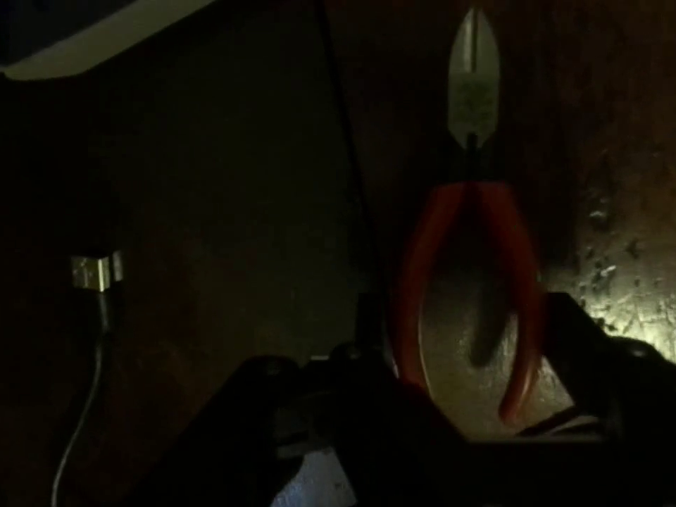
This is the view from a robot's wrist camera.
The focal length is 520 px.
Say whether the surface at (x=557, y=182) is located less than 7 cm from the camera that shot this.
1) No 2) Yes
1) No
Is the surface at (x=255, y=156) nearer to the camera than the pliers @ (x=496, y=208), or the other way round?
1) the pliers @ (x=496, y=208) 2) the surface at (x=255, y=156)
1) the pliers @ (x=496, y=208)
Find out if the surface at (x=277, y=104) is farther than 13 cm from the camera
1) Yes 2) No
1) Yes
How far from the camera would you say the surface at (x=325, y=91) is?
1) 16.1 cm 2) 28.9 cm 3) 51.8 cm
1) 16.1 cm
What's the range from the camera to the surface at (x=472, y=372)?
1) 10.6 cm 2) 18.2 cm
2) 18.2 cm
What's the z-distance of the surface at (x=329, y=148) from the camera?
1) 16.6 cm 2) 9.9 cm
1) 16.6 cm
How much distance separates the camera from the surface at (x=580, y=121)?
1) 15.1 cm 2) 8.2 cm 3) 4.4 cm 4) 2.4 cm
1) 15.1 cm
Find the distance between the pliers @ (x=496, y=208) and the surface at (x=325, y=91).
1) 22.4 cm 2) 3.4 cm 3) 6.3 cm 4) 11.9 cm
3) 6.3 cm
